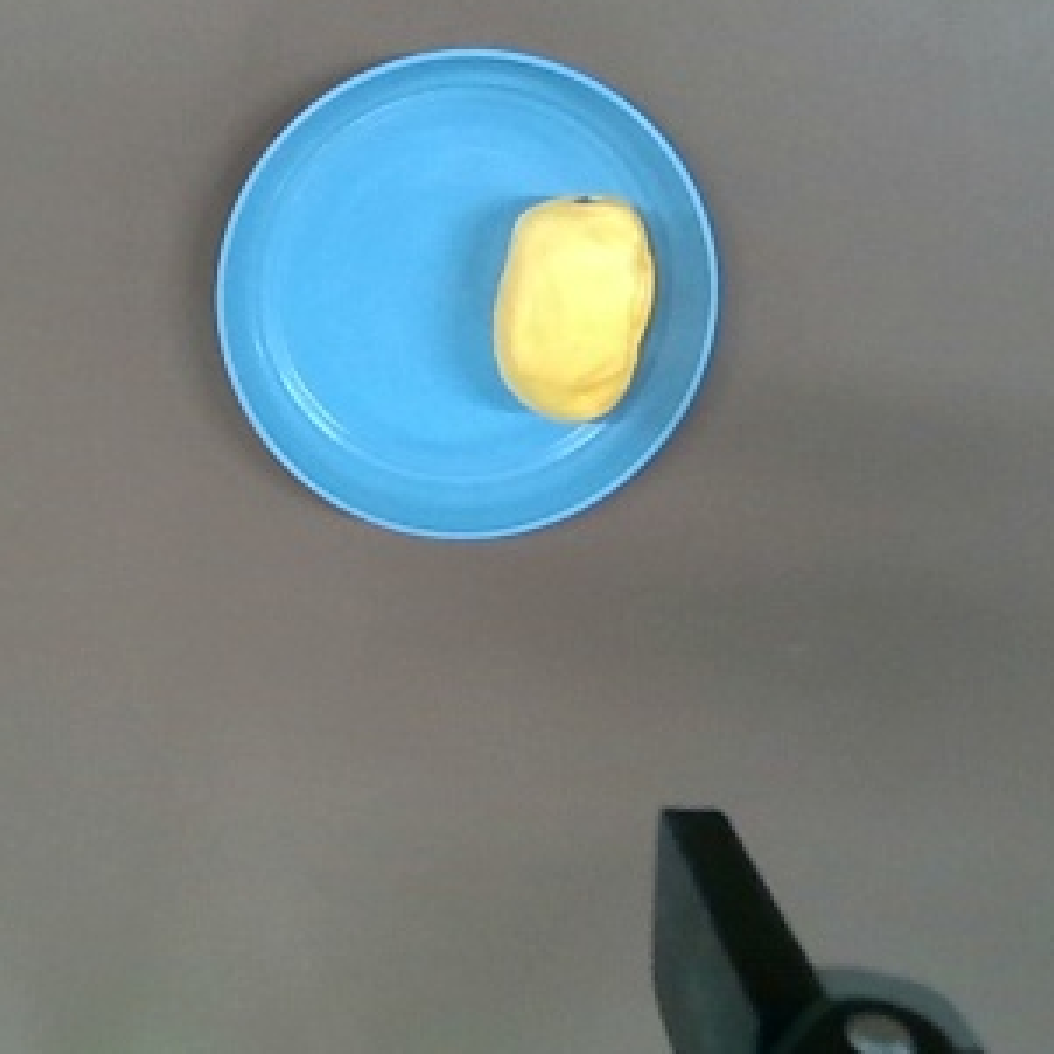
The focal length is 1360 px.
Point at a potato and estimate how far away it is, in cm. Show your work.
Location: (572, 313)
Edge pixels: (545, 416), (599, 198)
Size in the image = √((599 − 545)² + (416 − 198)²) = 225 px
Physical size ≈ 8.8 cm
Depth = focal length × physical size ÷ size in the image = 1360 × 8.8 ÷ 225 = 53.2 cm
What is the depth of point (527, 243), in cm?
51.5
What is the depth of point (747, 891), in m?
0.13
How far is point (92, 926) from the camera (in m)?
0.63
